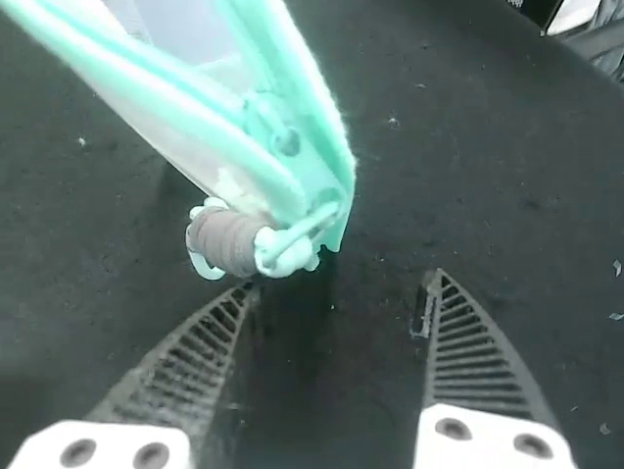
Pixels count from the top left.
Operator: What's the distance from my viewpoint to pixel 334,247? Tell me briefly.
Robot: About 255 mm from the camera.
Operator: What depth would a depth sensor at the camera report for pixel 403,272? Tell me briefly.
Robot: Maybe 272 mm.
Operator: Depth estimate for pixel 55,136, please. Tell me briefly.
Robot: Approximately 283 mm.
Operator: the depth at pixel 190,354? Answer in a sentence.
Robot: It's 100 mm away.
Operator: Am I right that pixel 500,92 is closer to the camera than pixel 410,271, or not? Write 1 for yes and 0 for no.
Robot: 0
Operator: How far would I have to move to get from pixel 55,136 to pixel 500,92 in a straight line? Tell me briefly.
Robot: Around 323 mm, point to point.
